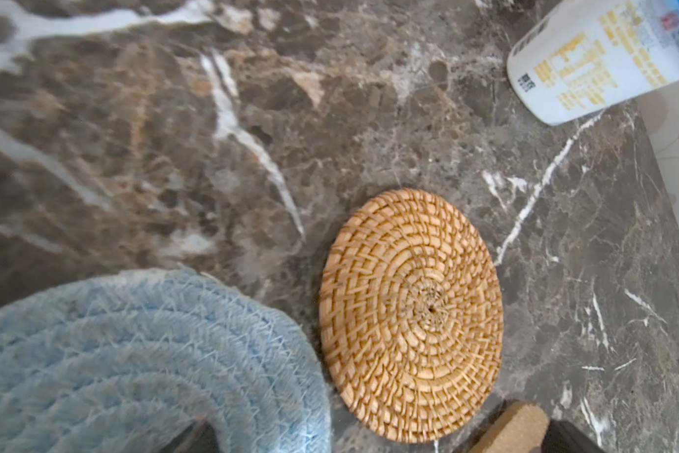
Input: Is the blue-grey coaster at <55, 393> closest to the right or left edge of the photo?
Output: left
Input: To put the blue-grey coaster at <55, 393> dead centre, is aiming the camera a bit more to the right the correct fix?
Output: no
